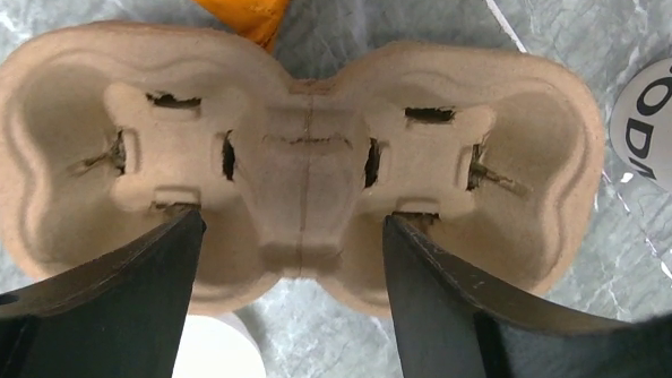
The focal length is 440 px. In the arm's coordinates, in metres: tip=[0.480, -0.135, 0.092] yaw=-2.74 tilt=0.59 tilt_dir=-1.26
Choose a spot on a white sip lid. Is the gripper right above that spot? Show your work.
White sip lid: pixel (640, 126)
Spot straight below the gripper: (290, 210)
Gap right in the image ~ 0.162 m
Gap up in the image ~ 0.024 m
Image right, in the arm's axes = (cos(yaw), sin(yaw)) = (cos(-2.74), sin(-2.74)) = (-0.920, -0.391)
Image up, in the arm's axes = (-sin(yaw), cos(yaw)) = (0.391, -0.920)
Move = gap right * image right + gap up * image up = 0.162 * (-0.920, -0.391) + 0.024 * (0.391, -0.920) = (-0.140, -0.085) m
New position = tip + move = (0.480, -0.135) + (-0.140, -0.085) = (0.340, -0.220) m
Distance to move = sqrt((-0.140)**2 + (-0.085)**2) = 0.164 m
Lined up (within 0.02 m)? 0.164 >= 0.02, so no
